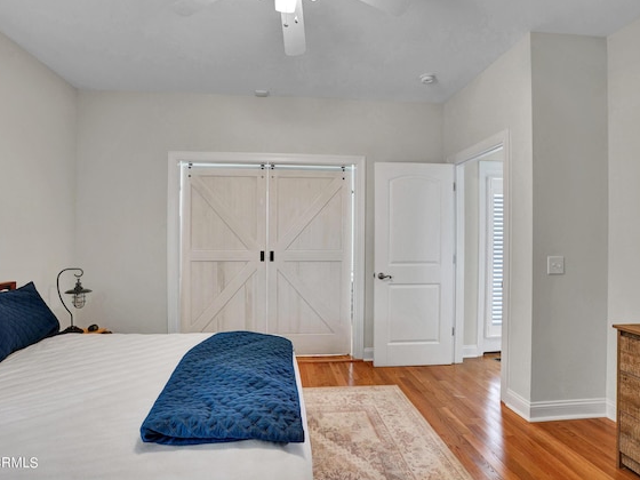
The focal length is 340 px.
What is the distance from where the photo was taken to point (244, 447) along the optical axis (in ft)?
3.51

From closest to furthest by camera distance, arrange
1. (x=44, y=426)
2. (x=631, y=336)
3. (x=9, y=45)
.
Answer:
(x=44, y=426)
(x=631, y=336)
(x=9, y=45)

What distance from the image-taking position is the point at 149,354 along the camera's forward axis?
1.84 metres

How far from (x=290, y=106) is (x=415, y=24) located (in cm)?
149

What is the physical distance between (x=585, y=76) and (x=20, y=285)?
14.7ft

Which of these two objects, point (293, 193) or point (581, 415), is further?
point (293, 193)

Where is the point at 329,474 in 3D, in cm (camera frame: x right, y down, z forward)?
(5, 122, 179)

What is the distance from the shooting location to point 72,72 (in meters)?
2.91

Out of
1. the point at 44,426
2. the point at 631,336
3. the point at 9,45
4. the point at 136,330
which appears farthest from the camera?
the point at 136,330

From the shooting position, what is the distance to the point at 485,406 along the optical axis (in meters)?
2.69

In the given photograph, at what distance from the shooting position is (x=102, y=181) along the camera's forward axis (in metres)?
3.29

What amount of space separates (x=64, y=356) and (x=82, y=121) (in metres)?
2.48

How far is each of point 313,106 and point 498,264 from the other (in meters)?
2.67

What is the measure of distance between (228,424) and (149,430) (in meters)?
0.24

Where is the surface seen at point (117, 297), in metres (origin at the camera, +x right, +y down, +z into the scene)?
(-2.01, 0.57, 3.31)

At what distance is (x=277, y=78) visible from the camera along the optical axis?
3.08m

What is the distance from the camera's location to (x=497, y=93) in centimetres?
285

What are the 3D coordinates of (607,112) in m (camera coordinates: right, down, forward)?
(2.04, -0.91, 2.57)

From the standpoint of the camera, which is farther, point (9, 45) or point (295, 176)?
point (295, 176)

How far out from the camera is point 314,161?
3.55 metres

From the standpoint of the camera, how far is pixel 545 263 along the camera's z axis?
2511 mm

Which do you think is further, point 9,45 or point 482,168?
point 482,168

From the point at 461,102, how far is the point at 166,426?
11.6ft
